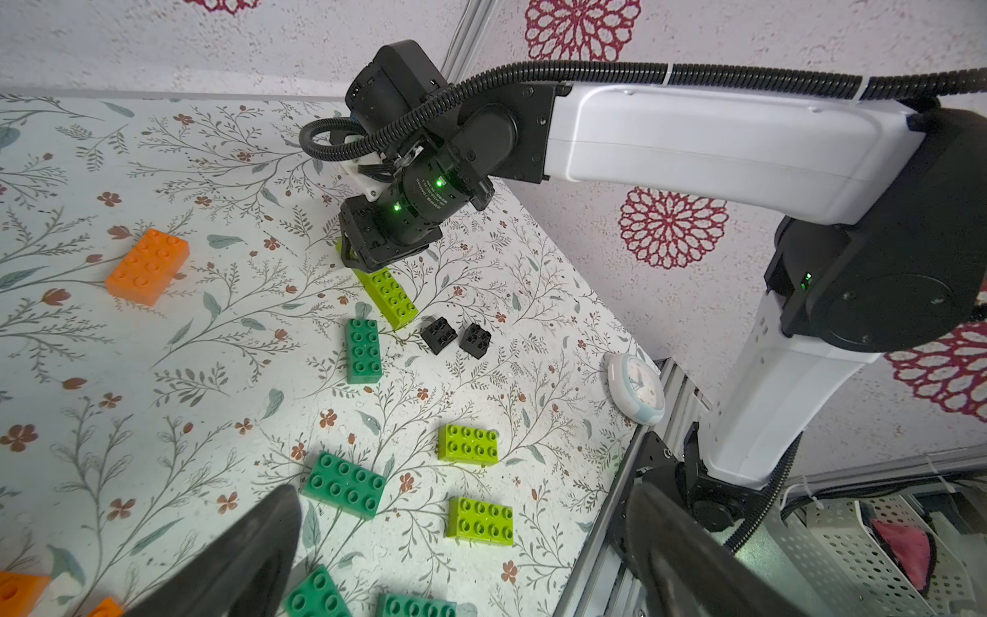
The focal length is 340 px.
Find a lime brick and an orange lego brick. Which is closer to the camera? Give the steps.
Lime brick: pixel (468, 444), depth ≈ 36.5 cm
Orange lego brick: pixel (139, 281), depth ≈ 29.7 cm
Comparison: 29.7 < 36.5
Closer: orange lego brick
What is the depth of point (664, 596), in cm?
8.0
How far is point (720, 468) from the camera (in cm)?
35.9
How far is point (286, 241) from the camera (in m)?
0.410
